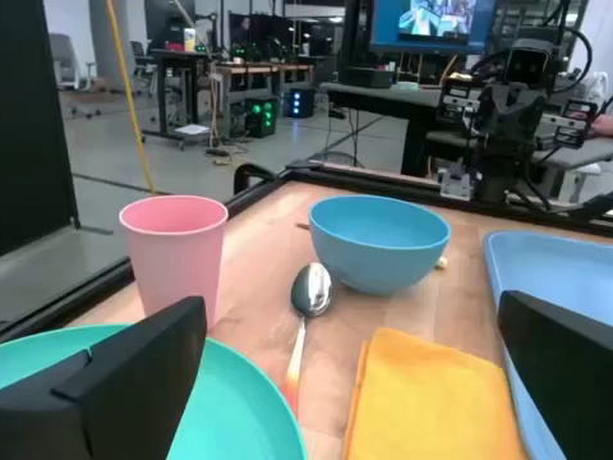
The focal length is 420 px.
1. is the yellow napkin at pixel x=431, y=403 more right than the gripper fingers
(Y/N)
Y
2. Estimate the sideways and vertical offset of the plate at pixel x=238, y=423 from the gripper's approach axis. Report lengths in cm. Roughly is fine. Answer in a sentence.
The sideways and vertical offset from the gripper's axis to the plate at pixel x=238, y=423 is 6 cm to the left and 15 cm down.
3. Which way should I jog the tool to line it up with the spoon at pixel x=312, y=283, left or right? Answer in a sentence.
To line up with the spoon at pixel x=312, y=283, the gripper must shift left.
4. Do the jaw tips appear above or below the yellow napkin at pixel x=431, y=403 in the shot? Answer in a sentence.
In the shot, the jaw tips are above the yellow napkin at pixel x=431, y=403.
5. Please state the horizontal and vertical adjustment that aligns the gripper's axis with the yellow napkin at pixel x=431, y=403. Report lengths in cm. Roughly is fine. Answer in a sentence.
To center the yellow napkin at pixel x=431, y=403 on the tool axis, the gripper moves 7 cm to the right and 16 cm down.
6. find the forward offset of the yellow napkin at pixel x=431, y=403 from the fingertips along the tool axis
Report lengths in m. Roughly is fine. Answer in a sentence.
For the fingertips to be even with the yellow napkin at pixel x=431, y=403, the arm must advance 0.14 m.
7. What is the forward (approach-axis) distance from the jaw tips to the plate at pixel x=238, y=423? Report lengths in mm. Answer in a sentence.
Along the gripper's pointing direction, the plate at pixel x=238, y=423 lies ahead of the fingertips by 108 mm.
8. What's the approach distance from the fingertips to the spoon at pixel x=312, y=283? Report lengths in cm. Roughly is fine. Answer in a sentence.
Projected onto the approach axis, the distance from the fingertips to the spoon at pixel x=312, y=283 comes to 27 cm.
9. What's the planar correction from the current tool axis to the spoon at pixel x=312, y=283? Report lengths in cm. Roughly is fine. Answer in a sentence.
The sideways and vertical offset from the gripper's axis to the spoon at pixel x=312, y=283 is 1 cm to the left and 13 cm down.
